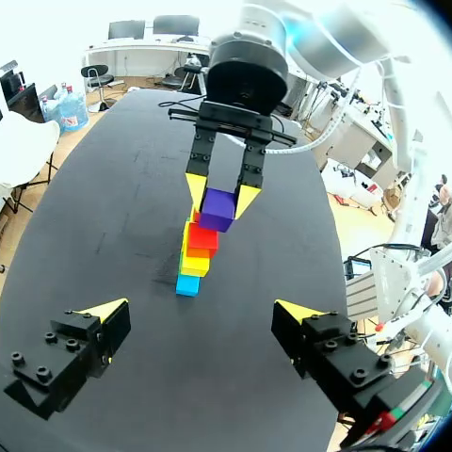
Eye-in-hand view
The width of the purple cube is 31 mm.
